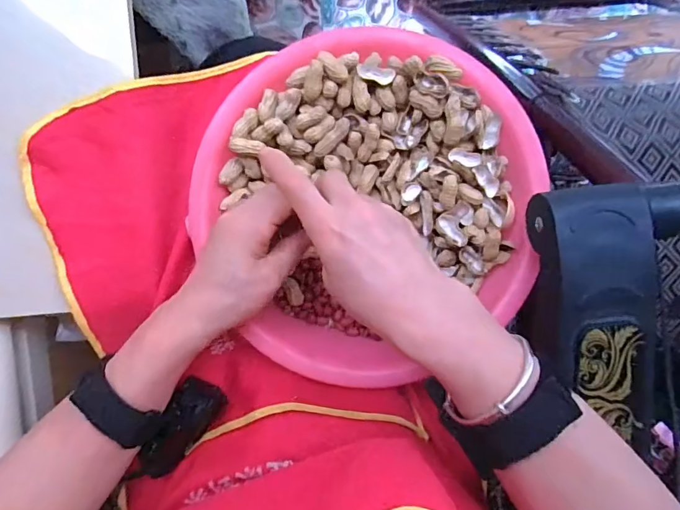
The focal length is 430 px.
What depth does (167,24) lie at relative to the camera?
0.504 m

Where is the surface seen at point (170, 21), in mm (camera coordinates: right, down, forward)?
(-197, -271, 503)

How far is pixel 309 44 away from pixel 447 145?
13.5cm

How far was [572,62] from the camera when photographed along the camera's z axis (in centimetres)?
45.5

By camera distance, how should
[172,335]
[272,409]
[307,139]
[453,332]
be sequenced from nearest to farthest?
[453,332] → [172,335] → [272,409] → [307,139]

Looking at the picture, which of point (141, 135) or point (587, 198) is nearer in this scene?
point (587, 198)

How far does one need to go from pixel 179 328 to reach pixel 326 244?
0.368 feet

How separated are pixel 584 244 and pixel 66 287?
1.230 ft

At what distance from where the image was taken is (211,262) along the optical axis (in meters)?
0.283

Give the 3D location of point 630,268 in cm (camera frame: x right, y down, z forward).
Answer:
(16.7, 0.8, 25.0)

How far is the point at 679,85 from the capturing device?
0.418 m

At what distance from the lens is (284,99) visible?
0.341m

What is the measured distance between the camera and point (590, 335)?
0.817 feet

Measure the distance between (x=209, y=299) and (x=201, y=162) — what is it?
11.8cm

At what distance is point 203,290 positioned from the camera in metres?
0.283

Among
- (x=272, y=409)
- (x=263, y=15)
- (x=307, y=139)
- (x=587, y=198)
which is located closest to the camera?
(x=587, y=198)

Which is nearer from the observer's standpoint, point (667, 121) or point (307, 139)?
point (307, 139)

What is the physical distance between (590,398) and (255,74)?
0.325 m

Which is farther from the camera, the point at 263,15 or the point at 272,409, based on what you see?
the point at 263,15

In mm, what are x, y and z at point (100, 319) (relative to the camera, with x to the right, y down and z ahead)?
(-197, 53, 356)

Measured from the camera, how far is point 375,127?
1.123 ft

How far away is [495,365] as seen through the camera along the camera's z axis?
0.221 m

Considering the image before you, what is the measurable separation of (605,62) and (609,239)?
30.3 cm
